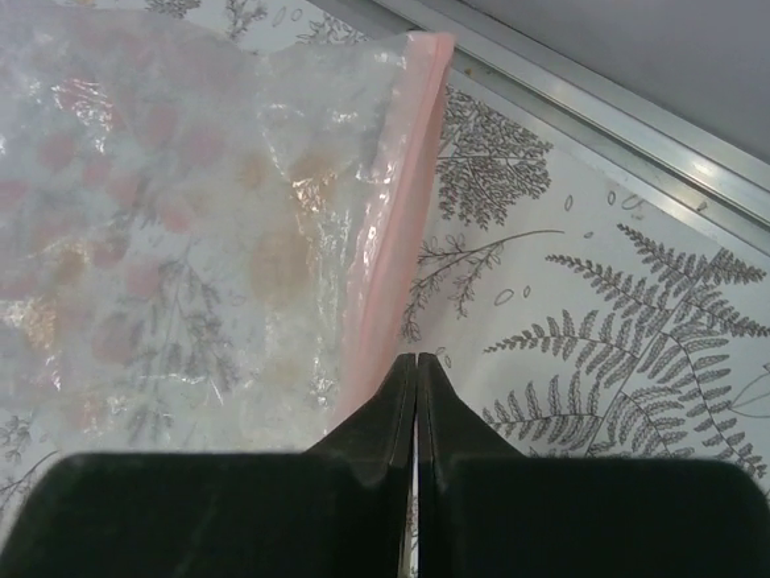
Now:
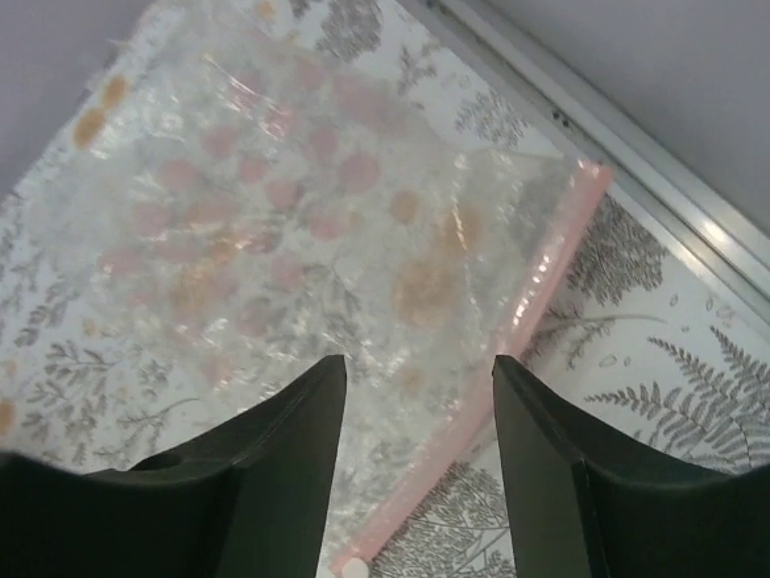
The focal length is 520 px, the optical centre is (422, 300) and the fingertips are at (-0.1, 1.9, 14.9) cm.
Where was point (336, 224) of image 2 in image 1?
[185, 210]
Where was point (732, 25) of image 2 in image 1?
out of view
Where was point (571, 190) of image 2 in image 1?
[404, 74]
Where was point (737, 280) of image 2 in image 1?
[639, 161]
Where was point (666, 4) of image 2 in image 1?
out of view
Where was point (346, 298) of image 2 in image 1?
[203, 293]
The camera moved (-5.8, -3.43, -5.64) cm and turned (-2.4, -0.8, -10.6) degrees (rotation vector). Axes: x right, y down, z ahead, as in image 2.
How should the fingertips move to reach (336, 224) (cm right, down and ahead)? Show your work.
Same point in image 1: (185, 210)
Lens distortion: small
Corrected for the turn = (185, 210) rotated by (2.4, 0.8, 10.6) degrees = (214, 146)
Disparity in x = 214 - 336 = -122 px
Pixels from centre = 214 - 422 = -208 px
Depth = (focal length * move right - pixels from centre * move ahead) / disparity = (520 * (-5.8) - (-208) * (-5.64)) / (-122) = (-3016 - 1173.12) / (-122) = -4189.12 / (-122) = 34.3 cm
Right of the camera = (x - centre x) * depth / focal length = (336 - 422) * 34.3 / 520 = -5.7 cm
Down from the camera = (y - centre y) * depth / focal length = (224 - 300) * 34.3 / 520 = -5.0 cm
Offset = (right, down, depth) - fingertips = (-5.7, -5.0, 34.3) - (-0.1, 1.9, 14.9) = (-5.6, -6.9, 19.4) cm
Would closing now pinch that exact spot? no
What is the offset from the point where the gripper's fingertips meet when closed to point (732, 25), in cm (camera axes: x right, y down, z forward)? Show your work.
Same point in image 1: out of view, so can't triangulate
Estimated depth: about 18.9 cm
Right of the camera: about 11.4 cm
Down from the camera: about -10.1 cm
Offset = (right, down, depth) - fingertips = (11.4, -10.1, 18.9) - (-0.1, 1.9, 14.9) = (11.5, -12.0, 4.0) cm
Would closing now pinch that exact spot? no
